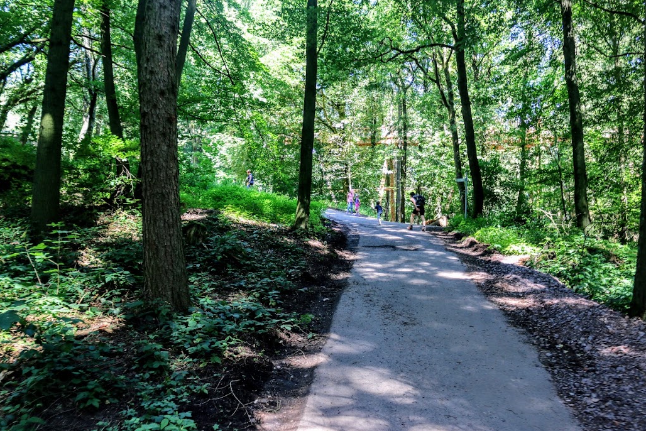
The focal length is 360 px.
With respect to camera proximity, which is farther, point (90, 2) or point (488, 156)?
point (488, 156)

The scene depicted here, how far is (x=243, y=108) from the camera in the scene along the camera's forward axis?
35.1 feet

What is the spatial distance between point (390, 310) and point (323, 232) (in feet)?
21.8

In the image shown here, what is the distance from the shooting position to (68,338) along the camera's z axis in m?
3.29

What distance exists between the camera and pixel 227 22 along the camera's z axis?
32.3 feet

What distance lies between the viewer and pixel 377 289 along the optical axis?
7.37 metres

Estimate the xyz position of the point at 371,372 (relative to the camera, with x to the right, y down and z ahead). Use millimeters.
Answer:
(563, 1842, 4250)

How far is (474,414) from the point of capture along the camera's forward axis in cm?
344

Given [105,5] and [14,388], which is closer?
[14,388]

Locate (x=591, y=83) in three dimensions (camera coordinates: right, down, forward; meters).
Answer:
(8.85, -4.36, 11.99)

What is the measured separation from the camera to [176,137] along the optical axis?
4.62 metres

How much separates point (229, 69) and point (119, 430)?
33.3 ft

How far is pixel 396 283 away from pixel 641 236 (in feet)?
13.4

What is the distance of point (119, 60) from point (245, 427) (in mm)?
14271

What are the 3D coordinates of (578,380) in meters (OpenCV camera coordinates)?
(2.79, 1.80, 3.98)

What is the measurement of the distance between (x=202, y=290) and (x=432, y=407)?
369 cm

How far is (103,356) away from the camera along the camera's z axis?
11.5ft

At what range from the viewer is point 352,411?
350cm

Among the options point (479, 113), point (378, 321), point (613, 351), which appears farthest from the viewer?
point (479, 113)

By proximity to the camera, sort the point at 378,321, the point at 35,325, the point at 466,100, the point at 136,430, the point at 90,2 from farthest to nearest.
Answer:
the point at 466,100, the point at 90,2, the point at 378,321, the point at 35,325, the point at 136,430

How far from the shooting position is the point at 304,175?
11.7 meters

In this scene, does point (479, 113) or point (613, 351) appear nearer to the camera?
point (613, 351)

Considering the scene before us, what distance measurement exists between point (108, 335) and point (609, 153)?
1528cm
